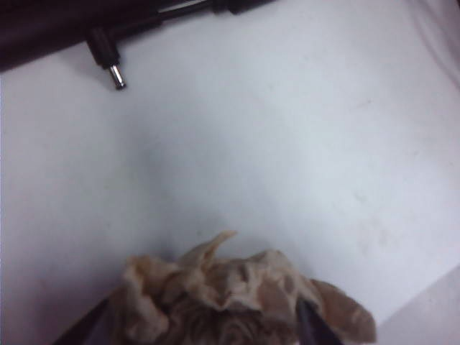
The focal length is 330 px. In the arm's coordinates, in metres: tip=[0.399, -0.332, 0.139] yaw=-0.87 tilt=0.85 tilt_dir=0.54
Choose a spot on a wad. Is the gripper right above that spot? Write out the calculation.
Wad: pixel (230, 295)
Spot straight below the gripper: (200, 302)
Error right in the picture ≈ 0.010 m
Error up in the picture ≈ 0.002 m
Picture right, in the arm's axes = (cos(yaw), sin(yaw)) = (cos(-0.87), sin(-0.87)) = (0.645, -0.764)
Picture up, in the arm's axes = (-sin(yaw), cos(yaw)) = (0.764, 0.645)
Move = error right × picture right + error up × picture up = 0.010 × (0.645, -0.764) + 0.002 × (0.764, 0.645) = (0.008, -0.006) m
New position = tip + move = (0.399, -0.332) + (0.008, -0.006) = (0.407, -0.338) m
Length of the move = √(0.008² + (-0.006)²) = 0.010 m
Lined up (within 0.02 m)? 0.010 < 0.02, so yes
